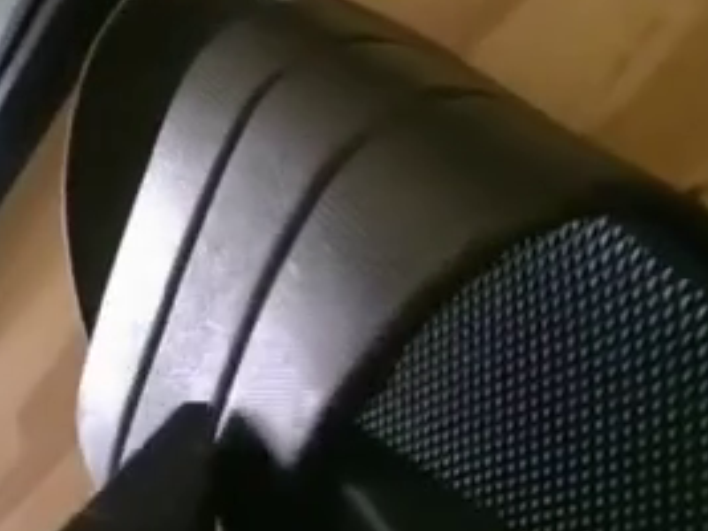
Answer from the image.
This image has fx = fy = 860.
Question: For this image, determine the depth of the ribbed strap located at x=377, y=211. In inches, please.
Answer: 3.5 inches

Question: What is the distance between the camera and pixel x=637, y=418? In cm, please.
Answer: 11.6 centimetres

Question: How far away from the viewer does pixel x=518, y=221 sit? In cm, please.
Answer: 8.2 centimetres

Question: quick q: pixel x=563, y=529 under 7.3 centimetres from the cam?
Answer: nope

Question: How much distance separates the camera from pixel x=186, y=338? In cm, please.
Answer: 10.7 centimetres

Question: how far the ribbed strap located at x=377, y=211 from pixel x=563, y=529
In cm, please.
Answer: 5.7 centimetres

